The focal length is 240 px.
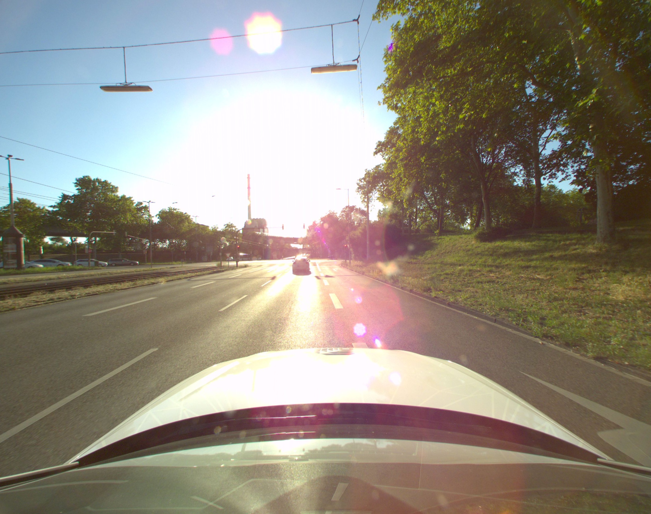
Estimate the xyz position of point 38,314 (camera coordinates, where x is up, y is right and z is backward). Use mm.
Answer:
(-1690, -8541, -7123)

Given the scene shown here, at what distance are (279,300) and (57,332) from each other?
17.2 feet

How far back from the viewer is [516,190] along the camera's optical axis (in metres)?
33.0

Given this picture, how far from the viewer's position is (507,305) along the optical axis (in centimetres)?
628

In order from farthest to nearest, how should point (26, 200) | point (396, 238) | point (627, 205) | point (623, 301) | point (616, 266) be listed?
1. point (26, 200)
2. point (396, 238)
3. point (627, 205)
4. point (616, 266)
5. point (623, 301)

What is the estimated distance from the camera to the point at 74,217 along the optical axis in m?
45.9

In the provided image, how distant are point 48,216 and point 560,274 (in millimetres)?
71850

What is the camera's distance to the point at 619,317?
511 cm

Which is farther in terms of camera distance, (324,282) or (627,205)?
(627,205)

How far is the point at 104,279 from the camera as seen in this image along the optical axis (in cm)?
1991

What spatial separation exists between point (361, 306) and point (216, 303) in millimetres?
4812

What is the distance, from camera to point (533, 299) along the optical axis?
712 cm

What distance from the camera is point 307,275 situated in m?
20.0

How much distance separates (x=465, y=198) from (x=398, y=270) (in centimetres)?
4017

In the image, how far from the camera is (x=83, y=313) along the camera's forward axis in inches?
278

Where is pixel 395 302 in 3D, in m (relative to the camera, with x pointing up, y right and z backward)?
(-1.55, 2.21, -8.18)

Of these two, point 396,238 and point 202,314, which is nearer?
point 202,314

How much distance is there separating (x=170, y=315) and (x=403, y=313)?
630 cm

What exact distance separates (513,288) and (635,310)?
3254 millimetres

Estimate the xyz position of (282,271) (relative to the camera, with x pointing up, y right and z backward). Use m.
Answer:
(-1.62, -4.80, -24.38)

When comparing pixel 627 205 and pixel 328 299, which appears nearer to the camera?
pixel 328 299

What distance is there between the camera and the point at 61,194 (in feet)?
148

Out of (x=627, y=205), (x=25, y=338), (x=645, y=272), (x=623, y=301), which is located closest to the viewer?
(x=25, y=338)
